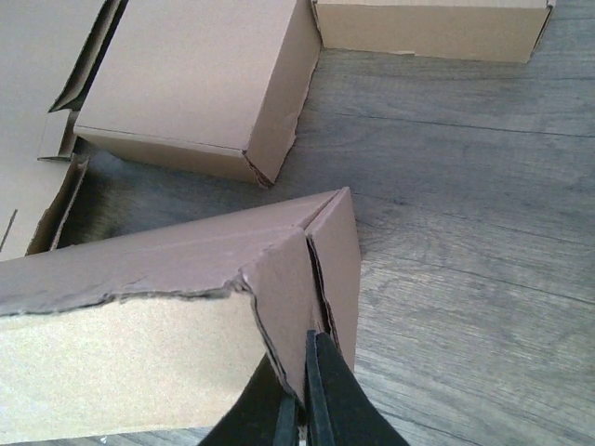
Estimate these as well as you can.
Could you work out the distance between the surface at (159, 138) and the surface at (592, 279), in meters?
0.340 m
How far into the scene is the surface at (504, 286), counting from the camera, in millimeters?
258 mm
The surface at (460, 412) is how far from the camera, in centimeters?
24.5 cm
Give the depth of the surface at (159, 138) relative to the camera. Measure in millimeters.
302 mm
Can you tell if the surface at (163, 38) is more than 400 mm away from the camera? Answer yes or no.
no
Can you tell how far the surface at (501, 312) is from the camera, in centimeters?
25.4 cm
